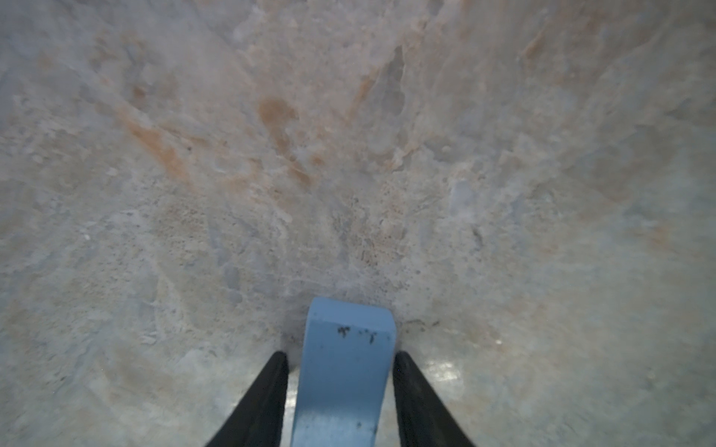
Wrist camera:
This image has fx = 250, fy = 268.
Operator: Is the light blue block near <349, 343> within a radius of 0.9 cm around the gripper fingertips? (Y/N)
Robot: N
